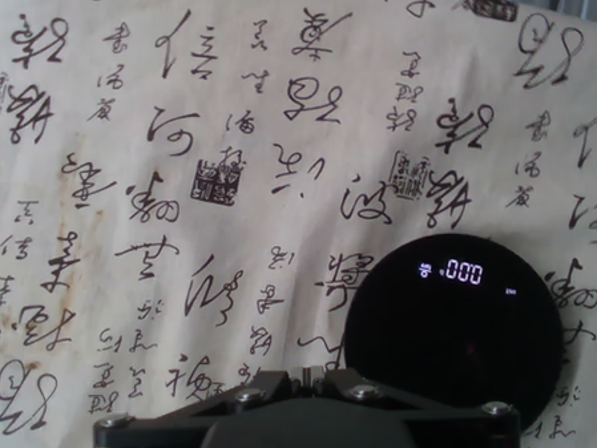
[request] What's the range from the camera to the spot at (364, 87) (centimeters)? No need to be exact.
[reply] approx. 42 centimeters
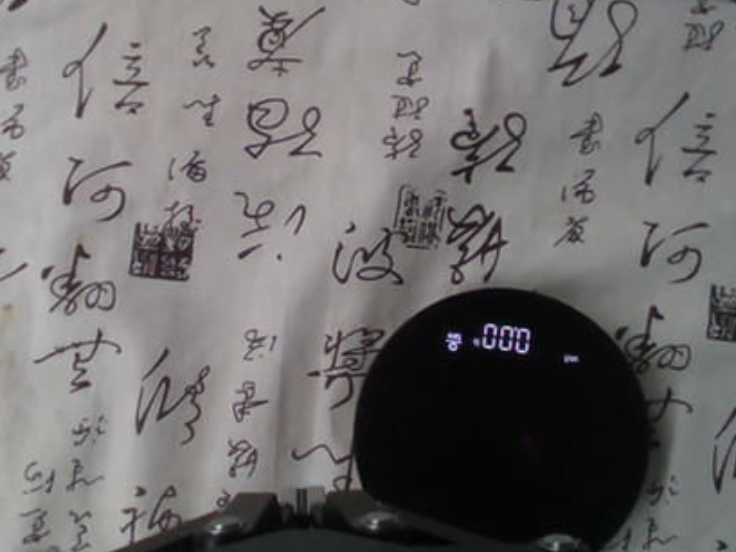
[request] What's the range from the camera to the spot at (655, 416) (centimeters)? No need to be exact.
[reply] approx. 44 centimeters
